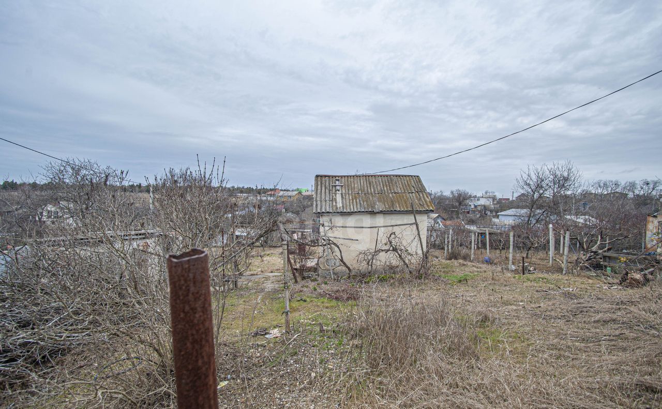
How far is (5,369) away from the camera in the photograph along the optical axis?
10.7 ft

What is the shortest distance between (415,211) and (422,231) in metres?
0.97

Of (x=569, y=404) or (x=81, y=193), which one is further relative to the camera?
(x=81, y=193)

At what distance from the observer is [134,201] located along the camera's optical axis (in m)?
8.59

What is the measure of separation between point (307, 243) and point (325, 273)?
2237mm

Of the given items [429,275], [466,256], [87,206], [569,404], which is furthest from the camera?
[466,256]

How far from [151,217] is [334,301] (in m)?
4.91

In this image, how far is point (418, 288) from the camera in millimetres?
8664

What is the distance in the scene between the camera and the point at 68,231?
4.68m

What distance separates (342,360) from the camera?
14.5 ft

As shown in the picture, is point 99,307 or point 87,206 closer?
point 99,307

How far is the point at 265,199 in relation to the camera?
41.6ft

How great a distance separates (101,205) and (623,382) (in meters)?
6.97

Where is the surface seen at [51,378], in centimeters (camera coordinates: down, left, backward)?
(247, 397, -428)

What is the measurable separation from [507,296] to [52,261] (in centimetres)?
947

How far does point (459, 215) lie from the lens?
45594mm

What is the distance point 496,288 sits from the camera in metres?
8.92

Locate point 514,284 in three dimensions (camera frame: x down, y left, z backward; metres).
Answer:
(2.51, -5.78, -9.51)

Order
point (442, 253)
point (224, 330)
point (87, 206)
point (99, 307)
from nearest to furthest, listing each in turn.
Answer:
point (99, 307), point (224, 330), point (87, 206), point (442, 253)

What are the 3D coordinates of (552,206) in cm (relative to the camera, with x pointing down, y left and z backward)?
(12, -1687, -2295)

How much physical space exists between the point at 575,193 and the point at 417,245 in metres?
18.6

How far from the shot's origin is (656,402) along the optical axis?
293 centimetres

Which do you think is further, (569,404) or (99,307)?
(99,307)
